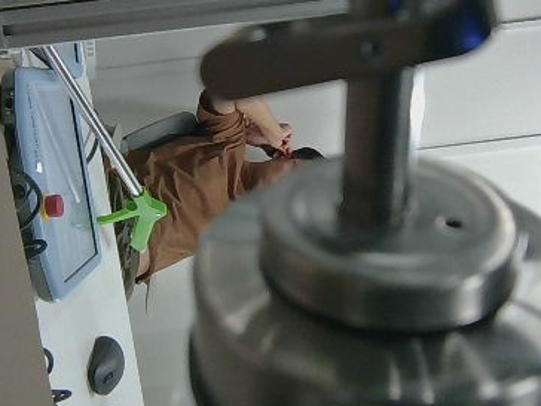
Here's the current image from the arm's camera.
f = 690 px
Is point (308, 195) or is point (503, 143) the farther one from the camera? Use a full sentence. Between point (308, 195) and point (503, 143), the more distant from the lens is point (503, 143).
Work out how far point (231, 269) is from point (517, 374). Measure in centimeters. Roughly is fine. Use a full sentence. The Euclidean distance from point (231, 269) to point (517, 374) measures 7 centimetres.
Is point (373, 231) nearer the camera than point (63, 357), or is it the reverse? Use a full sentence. Of point (373, 231) and point (63, 357), the one in front from the camera's view is point (373, 231).
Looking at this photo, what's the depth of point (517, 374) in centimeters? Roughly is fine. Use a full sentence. The scene depth at point (517, 374) is 14 centimetres.
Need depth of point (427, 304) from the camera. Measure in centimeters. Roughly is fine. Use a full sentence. The depth of point (427, 304) is 15 centimetres.
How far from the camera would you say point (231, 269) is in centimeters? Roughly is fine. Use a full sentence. From the look of it, point (231, 269) is 17 centimetres from the camera.
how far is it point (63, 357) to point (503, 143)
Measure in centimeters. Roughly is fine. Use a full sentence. The real-world distance between point (63, 357) and point (503, 143) is approximately 199 centimetres.
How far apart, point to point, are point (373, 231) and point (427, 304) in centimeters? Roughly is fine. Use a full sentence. The actual distance between point (373, 231) and point (427, 304) is close to 2 centimetres.
